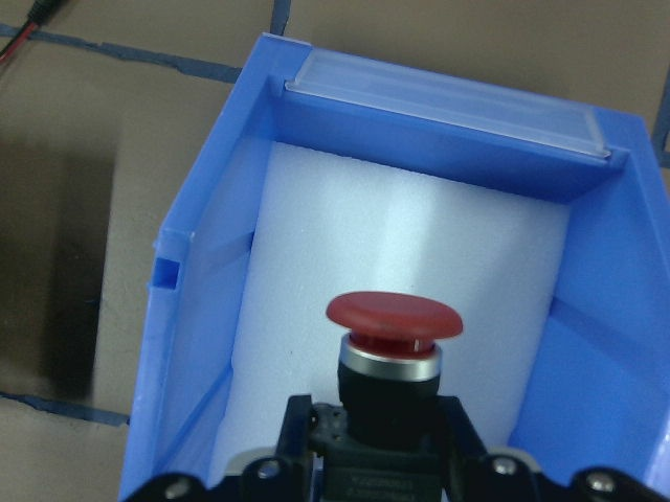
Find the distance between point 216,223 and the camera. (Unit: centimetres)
19.6 centimetres
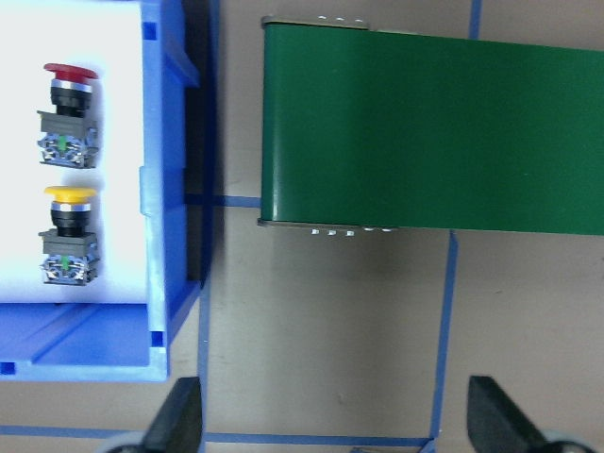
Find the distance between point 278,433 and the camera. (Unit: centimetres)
44.7 centimetres
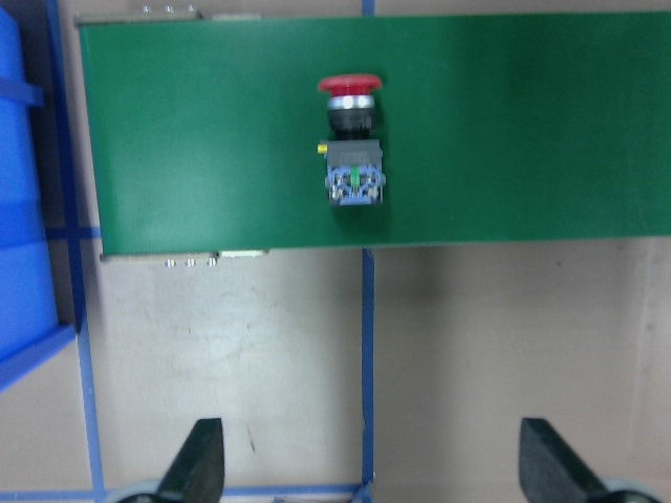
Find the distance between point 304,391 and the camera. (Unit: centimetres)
42.4 centimetres
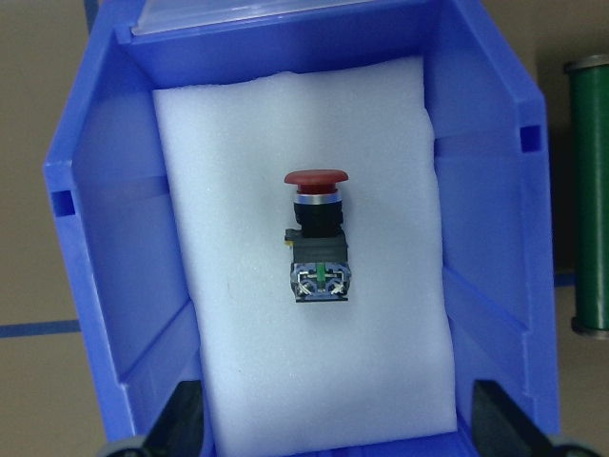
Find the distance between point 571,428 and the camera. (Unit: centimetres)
35.0 centimetres
